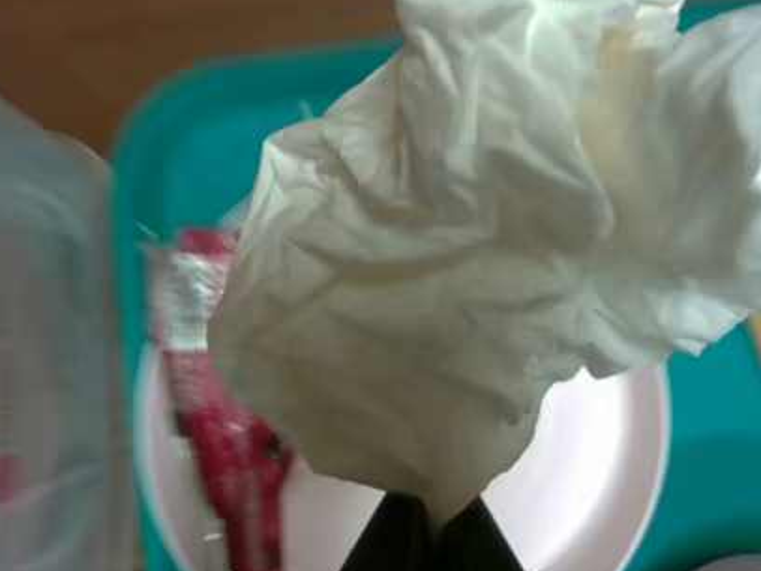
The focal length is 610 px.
Of the white tissue wad and the white plate near [572, 500], the object closer to the gripper's fingertips is the white tissue wad.
The way the red wrapper must go, vertically in the frame, to land at the white tissue wad is up.
The gripper backs away from the red wrapper by moving to the right.
Camera depth of the white tissue wad relative to the red wrapper: closer.
